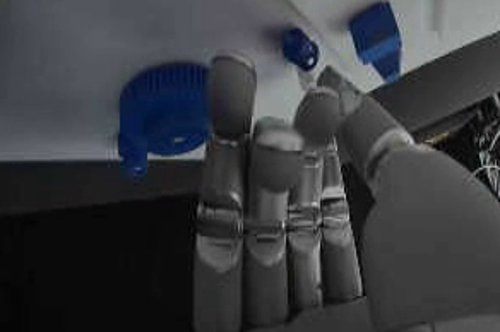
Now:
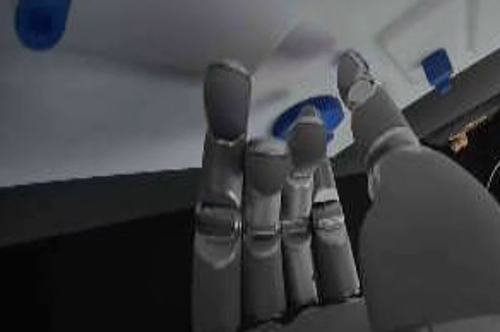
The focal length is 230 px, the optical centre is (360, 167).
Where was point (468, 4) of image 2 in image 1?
out of view
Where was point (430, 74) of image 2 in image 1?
[361, 41]
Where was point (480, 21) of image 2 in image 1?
out of view
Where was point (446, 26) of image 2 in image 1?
out of view
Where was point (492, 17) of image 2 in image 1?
out of view
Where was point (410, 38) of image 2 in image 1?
out of view
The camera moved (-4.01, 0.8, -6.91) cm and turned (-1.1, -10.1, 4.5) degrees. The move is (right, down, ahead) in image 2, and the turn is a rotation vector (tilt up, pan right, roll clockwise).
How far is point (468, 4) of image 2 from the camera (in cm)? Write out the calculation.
In image 1: out of view, so can't triangulate
Depth: about 13.1 cm
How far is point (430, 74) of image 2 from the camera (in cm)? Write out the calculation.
In image 1: (361, 41)
Lens distortion: too large to triangulate
Depth: about 16.8 cm
